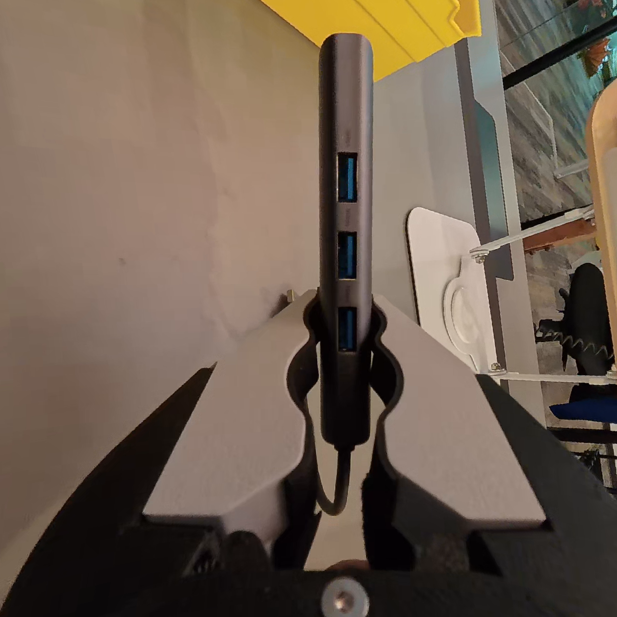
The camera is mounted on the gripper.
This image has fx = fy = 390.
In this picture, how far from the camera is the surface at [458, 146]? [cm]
about 49.7 cm

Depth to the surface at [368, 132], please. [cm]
about 10.6 cm

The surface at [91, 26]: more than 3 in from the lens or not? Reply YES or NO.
YES

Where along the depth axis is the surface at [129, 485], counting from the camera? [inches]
about 2.7 in

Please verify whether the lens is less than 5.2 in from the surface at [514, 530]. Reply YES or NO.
YES

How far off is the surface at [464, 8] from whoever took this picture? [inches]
about 12.1 in

